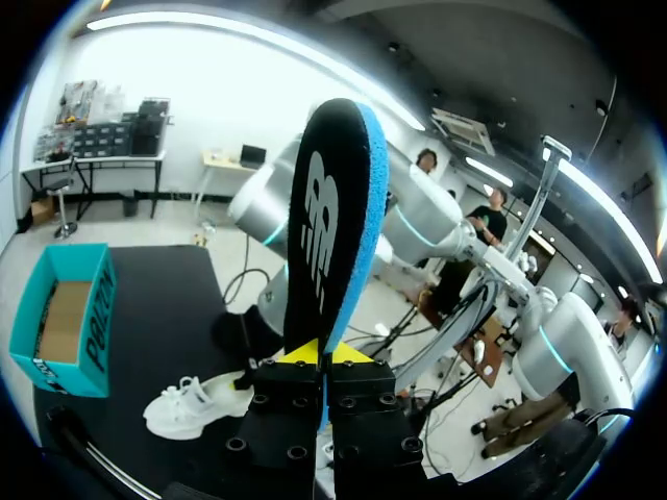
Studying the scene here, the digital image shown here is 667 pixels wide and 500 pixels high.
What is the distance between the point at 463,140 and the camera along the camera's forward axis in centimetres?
312.4

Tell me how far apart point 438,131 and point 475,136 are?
108.4 cm

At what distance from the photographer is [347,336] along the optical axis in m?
1.771

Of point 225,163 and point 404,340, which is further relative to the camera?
point 225,163

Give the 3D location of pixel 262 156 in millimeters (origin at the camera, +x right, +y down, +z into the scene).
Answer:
(-894, -1285, 2558)

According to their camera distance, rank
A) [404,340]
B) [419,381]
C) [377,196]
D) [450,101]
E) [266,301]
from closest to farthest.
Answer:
[377,196] < [266,301] < [419,381] < [404,340] < [450,101]

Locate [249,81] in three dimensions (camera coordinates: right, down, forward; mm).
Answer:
(-1038, -2221, 2014)

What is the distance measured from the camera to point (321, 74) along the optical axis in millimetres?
2392

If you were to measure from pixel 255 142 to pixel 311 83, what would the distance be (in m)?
1.180

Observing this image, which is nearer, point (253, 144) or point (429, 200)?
point (429, 200)

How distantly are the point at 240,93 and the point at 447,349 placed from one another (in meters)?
3.217

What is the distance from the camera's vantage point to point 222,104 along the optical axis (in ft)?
6.650

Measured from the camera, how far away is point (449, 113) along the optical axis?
2.420 meters

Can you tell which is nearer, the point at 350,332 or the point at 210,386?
the point at 210,386

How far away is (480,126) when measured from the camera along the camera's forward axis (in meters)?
2.148

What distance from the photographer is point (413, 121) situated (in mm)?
3360

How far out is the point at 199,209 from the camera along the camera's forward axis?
2597mm

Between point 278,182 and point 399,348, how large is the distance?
1.963 metres

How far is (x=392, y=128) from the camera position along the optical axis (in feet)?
11.911

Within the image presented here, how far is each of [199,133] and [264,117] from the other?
0.891 metres

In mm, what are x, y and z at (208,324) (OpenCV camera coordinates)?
(-358, 201, 553)

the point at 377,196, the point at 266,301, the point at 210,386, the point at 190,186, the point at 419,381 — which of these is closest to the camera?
the point at 377,196

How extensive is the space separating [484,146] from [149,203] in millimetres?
5227
